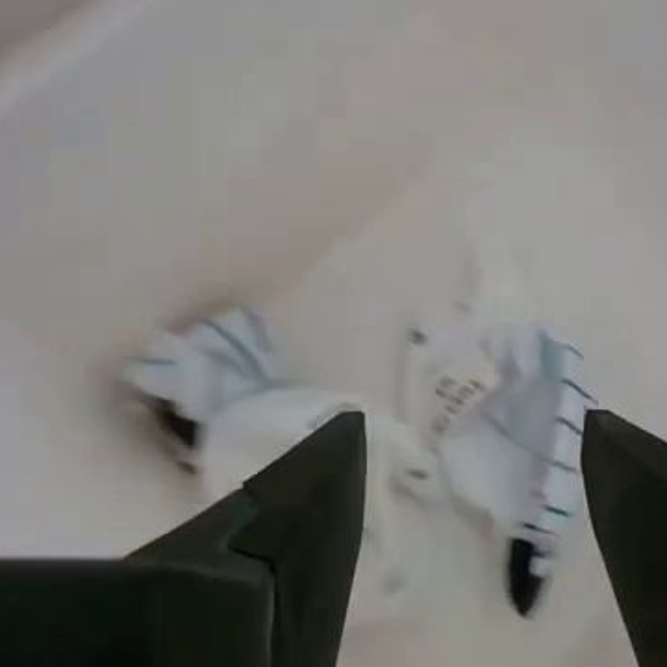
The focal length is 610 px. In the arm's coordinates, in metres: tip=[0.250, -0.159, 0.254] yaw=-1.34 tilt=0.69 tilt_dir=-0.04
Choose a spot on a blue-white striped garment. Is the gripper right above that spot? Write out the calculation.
Blue-white striped garment: at (490, 436)
Going straight down, the gripper lands at: (338, 495)
Error right in the image ≈ 0.078 m
Error up in the image ≈ 0.032 m
Image right, in the arm's axes = (cos(yaw), sin(yaw)) = (cos(-1.34), sin(-1.34)) = (0.229, -0.973)
Image up, in the arm's axes = (-sin(yaw), cos(yaw)) = (0.973, 0.229)
Move = error right × image right + error up × image up = 0.078 × (0.229, -0.973) + 0.032 × (0.973, 0.229) = (0.049, -0.069) m
Target = tip + move = (0.250, -0.159) + (0.049, -0.069) = (0.299, -0.228) m
Distance to move = √(0.049² + (-0.069)²) = 0.085 m
Lined up (within 0.02 m)? 0.085 ≥ 0.02, so no
